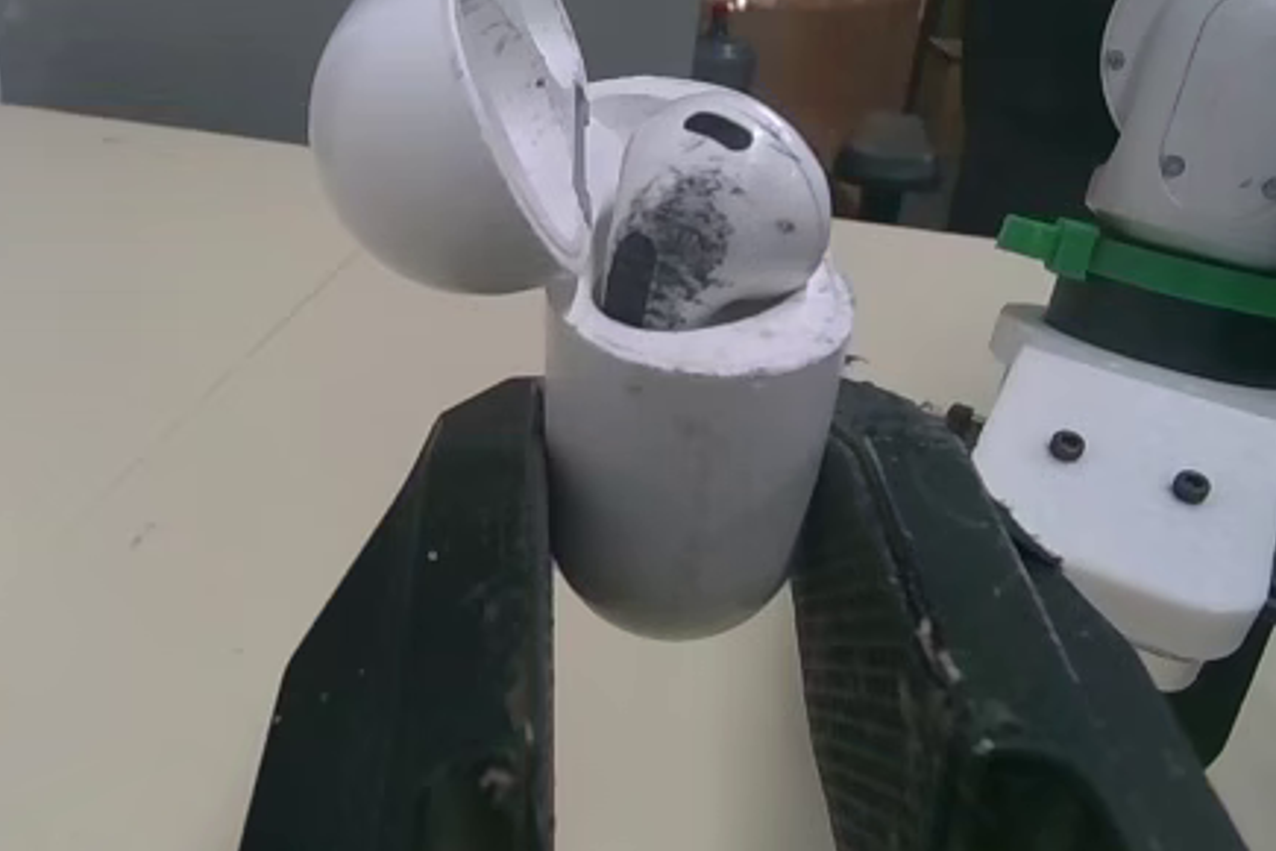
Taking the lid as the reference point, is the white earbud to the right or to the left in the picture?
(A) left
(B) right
(B) right
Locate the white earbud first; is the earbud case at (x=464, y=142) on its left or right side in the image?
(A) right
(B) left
(B) left
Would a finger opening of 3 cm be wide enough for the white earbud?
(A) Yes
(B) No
(A) Yes
